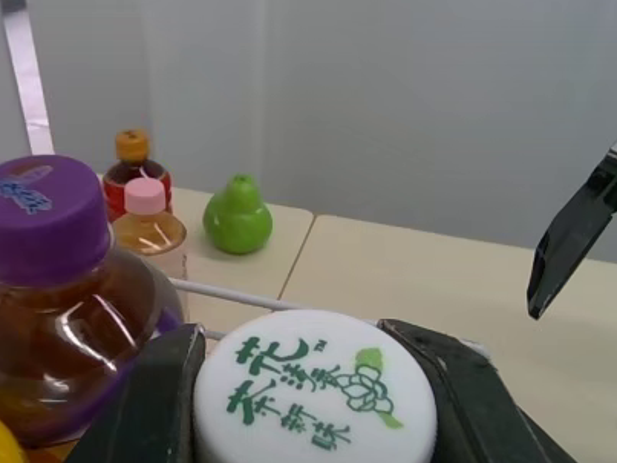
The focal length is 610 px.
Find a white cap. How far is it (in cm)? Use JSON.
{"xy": [316, 411], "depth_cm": 7.2}
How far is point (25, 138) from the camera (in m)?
1.060
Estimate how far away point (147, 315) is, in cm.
15.0
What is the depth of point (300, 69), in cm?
90.6
